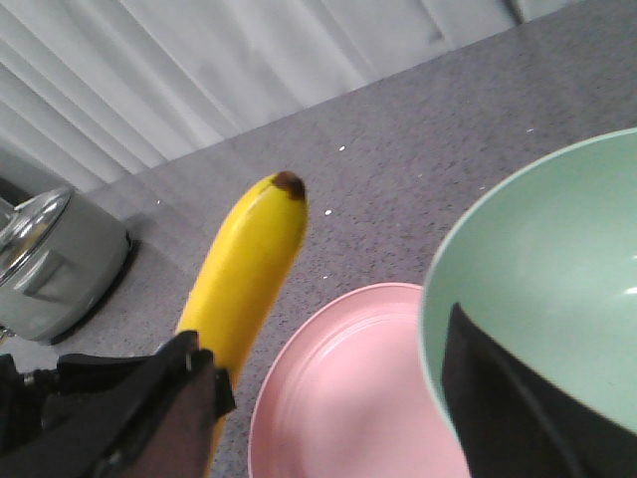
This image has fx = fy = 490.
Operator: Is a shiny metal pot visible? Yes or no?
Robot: Yes.
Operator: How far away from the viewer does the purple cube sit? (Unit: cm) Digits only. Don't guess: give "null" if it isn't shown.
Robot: null
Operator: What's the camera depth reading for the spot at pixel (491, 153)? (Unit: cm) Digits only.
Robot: 47.1
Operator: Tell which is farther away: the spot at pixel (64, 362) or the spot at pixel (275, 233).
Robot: spot at pixel (64, 362)
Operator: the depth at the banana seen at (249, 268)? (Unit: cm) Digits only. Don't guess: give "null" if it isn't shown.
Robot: 23.1
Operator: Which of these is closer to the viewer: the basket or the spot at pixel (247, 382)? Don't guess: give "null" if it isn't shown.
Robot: null
